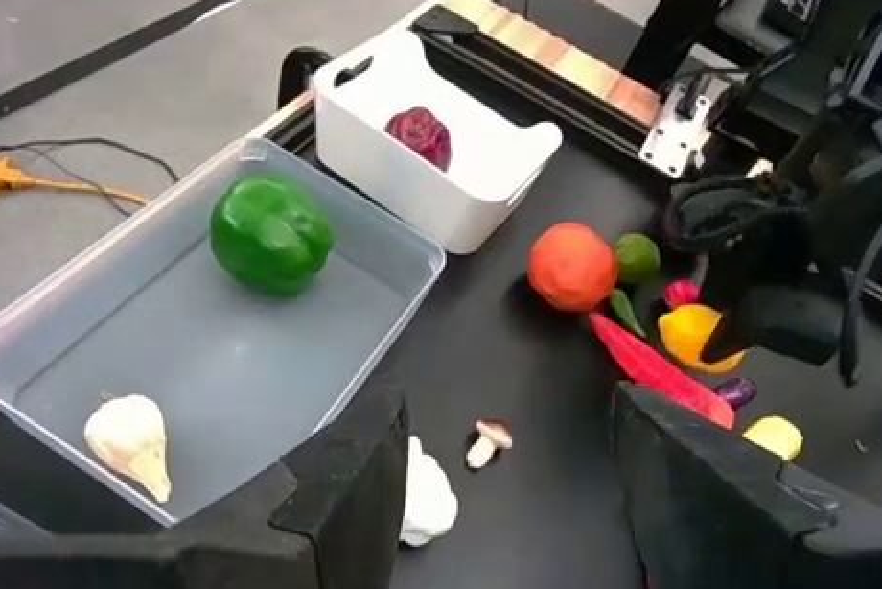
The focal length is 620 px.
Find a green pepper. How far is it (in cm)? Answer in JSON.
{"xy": [269, 235], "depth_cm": 43.0}
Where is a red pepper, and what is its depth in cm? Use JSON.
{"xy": [649, 369], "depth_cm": 51.3}
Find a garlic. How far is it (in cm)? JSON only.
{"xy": [125, 428], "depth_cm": 35.9}
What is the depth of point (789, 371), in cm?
58.3
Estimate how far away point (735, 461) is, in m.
0.074
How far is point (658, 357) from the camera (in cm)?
51.7
